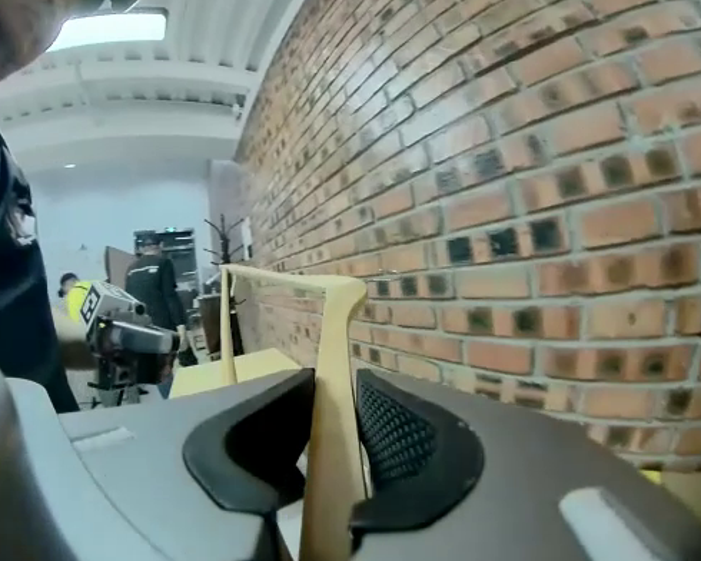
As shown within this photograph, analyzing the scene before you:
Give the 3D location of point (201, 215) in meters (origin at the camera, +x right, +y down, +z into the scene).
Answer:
(-4.767, -2.039, 5.814)

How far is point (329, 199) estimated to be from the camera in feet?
2.058

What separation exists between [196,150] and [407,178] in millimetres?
2224

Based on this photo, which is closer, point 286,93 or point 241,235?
point 286,93

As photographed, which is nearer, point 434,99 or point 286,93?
point 434,99

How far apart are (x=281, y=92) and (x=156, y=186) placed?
7192 mm

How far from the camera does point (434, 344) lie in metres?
0.420

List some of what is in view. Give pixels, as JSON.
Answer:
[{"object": "yellow vest", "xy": [79, 298]}]

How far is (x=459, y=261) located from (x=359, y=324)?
337 mm

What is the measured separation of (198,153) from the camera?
1.620 meters

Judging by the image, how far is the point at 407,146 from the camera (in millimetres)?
390

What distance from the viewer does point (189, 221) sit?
5594 millimetres

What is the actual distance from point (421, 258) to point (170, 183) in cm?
800.2

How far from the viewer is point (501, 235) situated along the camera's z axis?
0.959 ft

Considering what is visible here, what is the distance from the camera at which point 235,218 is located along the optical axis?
194.4cm

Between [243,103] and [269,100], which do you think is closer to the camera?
[269,100]

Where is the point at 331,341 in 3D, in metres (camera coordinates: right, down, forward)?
(-0.011, 0.036, 0.126)

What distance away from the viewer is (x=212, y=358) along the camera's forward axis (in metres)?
2.985
